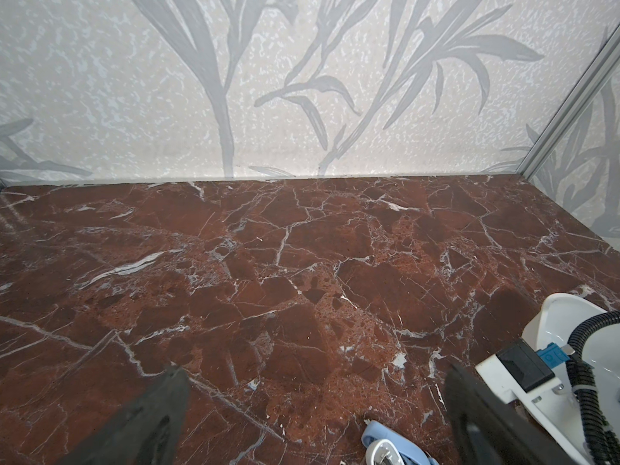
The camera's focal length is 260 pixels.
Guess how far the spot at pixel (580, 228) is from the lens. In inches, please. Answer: around 22.0 inches
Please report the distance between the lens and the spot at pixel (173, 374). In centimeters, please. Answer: around 9.0 centimeters
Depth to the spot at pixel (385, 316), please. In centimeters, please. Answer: around 35.6 centimeters
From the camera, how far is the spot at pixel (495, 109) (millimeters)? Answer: around 605 millimeters
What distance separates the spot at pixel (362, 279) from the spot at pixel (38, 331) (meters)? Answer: around 0.393 meters
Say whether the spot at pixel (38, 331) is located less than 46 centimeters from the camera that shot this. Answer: yes
